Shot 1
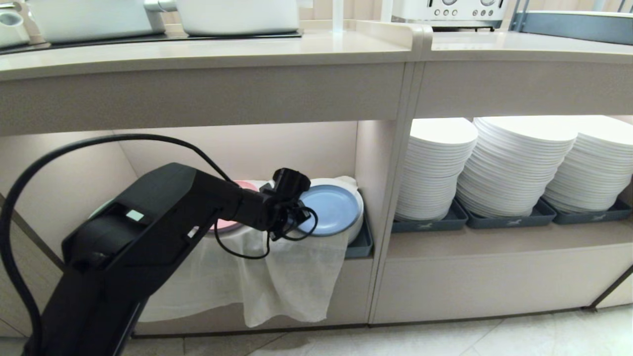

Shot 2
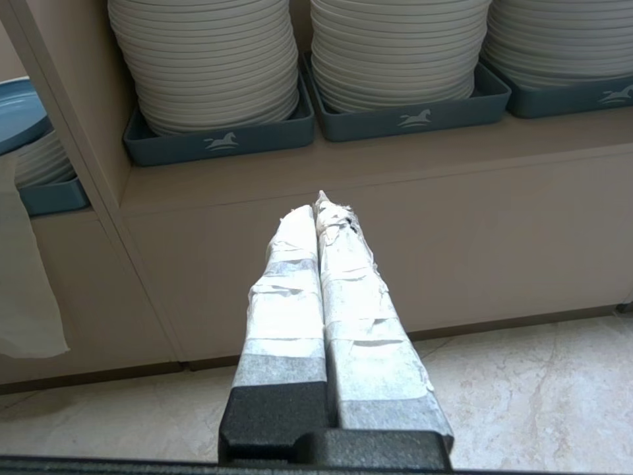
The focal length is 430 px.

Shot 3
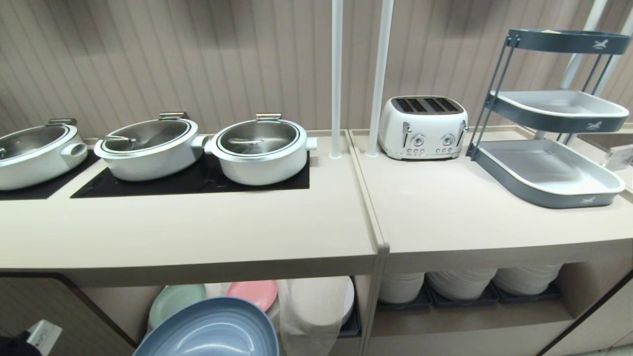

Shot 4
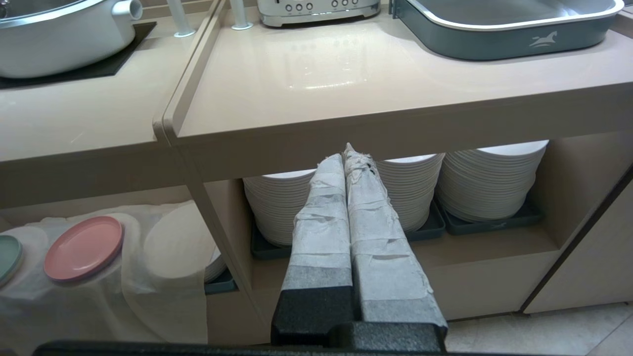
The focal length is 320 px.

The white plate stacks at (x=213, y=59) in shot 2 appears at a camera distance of 0.50m.
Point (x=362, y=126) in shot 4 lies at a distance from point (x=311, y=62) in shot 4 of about 0.22m.
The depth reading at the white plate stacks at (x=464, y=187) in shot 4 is 0.81m.
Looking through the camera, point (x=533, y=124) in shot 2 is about 0.60m away.
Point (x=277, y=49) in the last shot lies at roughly 0.68m from the camera.
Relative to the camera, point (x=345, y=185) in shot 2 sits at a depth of 0.53m.
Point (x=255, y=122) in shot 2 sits 0.56m from the camera.
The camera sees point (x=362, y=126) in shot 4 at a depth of 0.48m.
